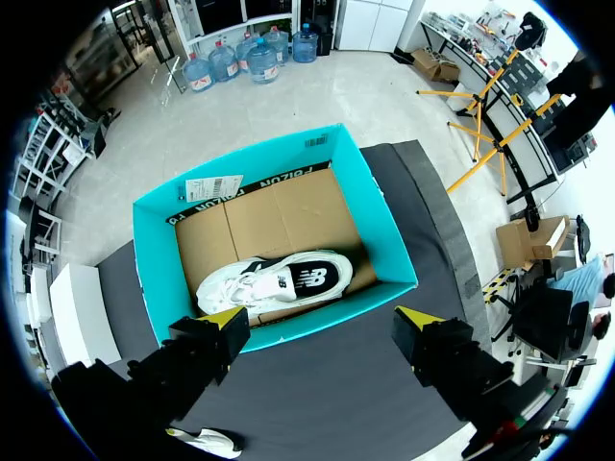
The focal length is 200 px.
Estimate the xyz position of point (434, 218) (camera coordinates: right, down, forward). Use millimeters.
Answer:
(283, -45, 450)

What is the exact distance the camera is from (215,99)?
4.630 ft

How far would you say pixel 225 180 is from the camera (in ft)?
1.079

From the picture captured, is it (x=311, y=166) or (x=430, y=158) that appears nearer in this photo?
(x=311, y=166)

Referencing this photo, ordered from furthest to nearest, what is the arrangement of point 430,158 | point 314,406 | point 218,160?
point 430,158 > point 314,406 > point 218,160

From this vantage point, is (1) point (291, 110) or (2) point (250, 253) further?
(1) point (291, 110)

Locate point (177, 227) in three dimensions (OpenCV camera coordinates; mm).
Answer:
(-337, -22, 383)

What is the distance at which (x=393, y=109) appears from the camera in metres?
1.508

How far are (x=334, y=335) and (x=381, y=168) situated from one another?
1.307 feet

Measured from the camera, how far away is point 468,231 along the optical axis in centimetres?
130.7

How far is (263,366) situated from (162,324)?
22.2 cm

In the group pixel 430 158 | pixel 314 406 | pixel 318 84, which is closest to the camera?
pixel 314 406

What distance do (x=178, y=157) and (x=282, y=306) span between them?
5.447 ft

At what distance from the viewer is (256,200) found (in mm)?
415

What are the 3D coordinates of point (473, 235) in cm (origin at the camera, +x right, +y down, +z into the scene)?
(122.5, -0.5, 130.5)

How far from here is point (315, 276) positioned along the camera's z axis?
346 mm

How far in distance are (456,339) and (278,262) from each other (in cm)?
29.7

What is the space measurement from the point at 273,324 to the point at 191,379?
330 millimetres

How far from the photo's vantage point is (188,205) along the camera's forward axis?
1.133 ft

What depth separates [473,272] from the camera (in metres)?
0.432

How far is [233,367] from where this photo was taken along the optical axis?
339 millimetres

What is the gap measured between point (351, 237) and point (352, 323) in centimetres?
17.7

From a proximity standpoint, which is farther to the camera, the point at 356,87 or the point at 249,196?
the point at 356,87
